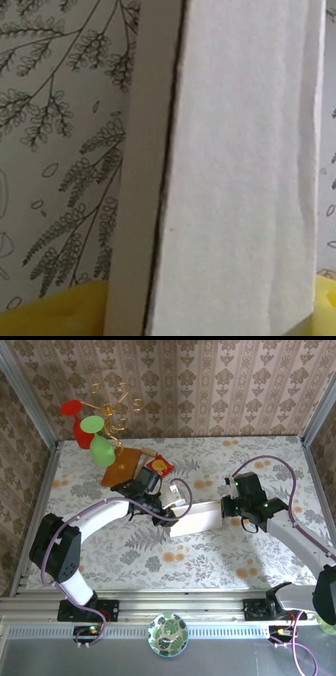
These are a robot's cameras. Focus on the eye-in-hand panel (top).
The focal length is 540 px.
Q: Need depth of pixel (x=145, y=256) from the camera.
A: The depth is 78 mm.
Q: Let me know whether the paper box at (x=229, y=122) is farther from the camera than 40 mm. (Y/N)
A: Y.
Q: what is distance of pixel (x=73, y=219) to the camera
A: About 203 mm.
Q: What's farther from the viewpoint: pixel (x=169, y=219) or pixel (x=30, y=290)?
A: It's pixel (x=30, y=290).
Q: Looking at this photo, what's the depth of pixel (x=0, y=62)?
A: Depth: 209 mm.
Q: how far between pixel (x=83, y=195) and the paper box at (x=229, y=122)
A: 134 mm or so.
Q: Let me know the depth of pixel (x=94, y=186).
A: Pixel (x=94, y=186) sits about 206 mm away.
